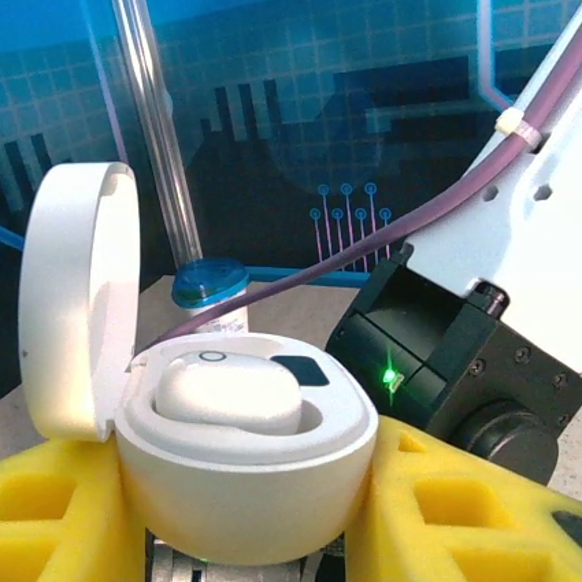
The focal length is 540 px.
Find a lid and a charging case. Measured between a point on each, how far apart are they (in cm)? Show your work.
Lid: pixel (81, 254), depth ≈ 6.0 cm
Charging case: pixel (230, 496), depth ≈ 6.3 cm
Offset in the image plane ≈ 3.3 cm
Depth offset = 6.3 - 6.0 = 0.3 cm
Total distance = √(offset in the image plane² + depth offset²) = √(3.3² + 0.3²) = 3.3 cm
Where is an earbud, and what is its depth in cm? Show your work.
Pixel: (248, 393)
Edges: (161, 380), (302, 401)
Size in the image = √((302 - 161)² + (401 - 380)²) = 143 px
Physical size ≈ 2.0 cm
Depth = focal length × physical size / size in the image = 540 × 2.0 / 143 = 7.6 cm
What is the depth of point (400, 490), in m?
0.06
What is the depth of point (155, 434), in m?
0.07
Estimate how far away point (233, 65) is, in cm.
79.7
